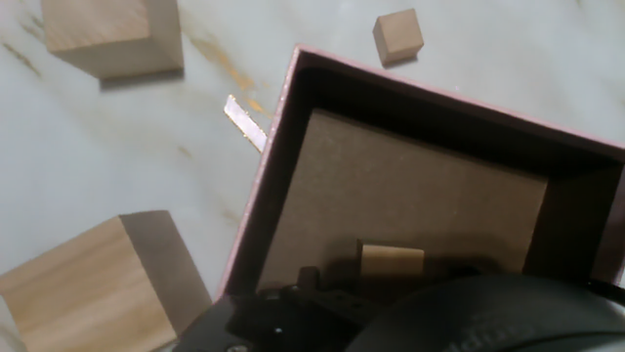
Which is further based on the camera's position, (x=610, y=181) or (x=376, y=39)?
(x=376, y=39)

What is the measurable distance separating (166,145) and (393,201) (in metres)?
0.129

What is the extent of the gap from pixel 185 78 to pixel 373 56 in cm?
10.6

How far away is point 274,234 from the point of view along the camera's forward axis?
0.237 metres

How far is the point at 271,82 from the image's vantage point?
0.246 metres

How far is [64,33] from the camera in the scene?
198mm

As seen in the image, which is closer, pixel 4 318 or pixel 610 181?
pixel 610 181

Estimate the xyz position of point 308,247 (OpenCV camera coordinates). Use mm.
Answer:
(-6, 38, 237)

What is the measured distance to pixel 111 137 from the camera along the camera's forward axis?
246 mm

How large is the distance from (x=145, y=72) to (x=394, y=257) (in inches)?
6.51

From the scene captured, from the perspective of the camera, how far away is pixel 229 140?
245mm

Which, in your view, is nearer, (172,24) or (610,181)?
(610,181)

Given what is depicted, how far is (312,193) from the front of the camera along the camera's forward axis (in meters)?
0.238

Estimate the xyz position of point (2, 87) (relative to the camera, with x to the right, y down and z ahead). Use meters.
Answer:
(-0.177, -0.051, 0.247)

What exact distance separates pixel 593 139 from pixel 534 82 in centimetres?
8.7

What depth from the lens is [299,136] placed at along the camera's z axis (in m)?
0.228

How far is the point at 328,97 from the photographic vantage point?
22.1 centimetres

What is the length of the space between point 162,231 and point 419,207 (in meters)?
0.134

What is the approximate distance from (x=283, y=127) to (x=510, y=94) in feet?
0.453

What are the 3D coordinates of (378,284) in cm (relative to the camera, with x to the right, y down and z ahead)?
(2.9, 5.2, 21.8)

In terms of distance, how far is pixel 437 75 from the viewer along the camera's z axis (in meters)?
0.244
